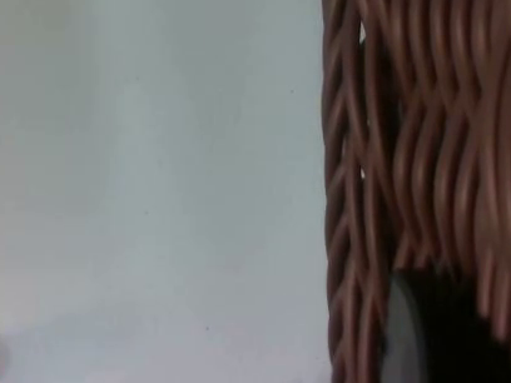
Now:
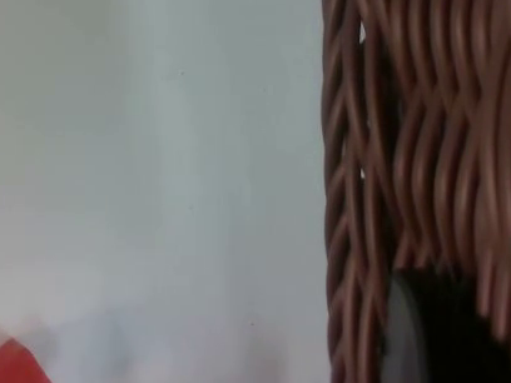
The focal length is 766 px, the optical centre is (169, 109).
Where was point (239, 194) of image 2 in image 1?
[194, 198]
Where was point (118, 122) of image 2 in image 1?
[71, 126]
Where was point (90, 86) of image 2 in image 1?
[42, 91]
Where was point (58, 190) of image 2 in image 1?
[9, 197]
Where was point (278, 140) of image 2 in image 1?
[232, 144]
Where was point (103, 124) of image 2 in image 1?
[55, 129]
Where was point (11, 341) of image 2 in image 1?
out of view
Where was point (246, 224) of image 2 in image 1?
[200, 228]
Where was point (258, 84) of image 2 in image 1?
[212, 88]
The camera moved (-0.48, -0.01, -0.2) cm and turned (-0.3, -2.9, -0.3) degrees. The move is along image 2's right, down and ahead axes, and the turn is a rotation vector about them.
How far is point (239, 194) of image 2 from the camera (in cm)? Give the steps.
Same point in image 1: (194, 198)
Lens distortion: small
Without the rotation = (194, 198) rotated by (0.3, 2.9, 0.3) degrees = (232, 194)
Disparity in x = 232 - 239 = -7 px, too small to triangulate
Estimated depth ≈ 47.9 cm
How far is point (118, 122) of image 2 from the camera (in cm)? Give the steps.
Same point in image 1: (71, 126)
Lens distortion: small
Without the rotation = (71, 126) rotated by (0.3, 2.9, 0.3) degrees = (110, 121)
Disparity in x = 110 - 118 = -8 px, too small to triangulate
Estimated depth ≈ 45.0 cm
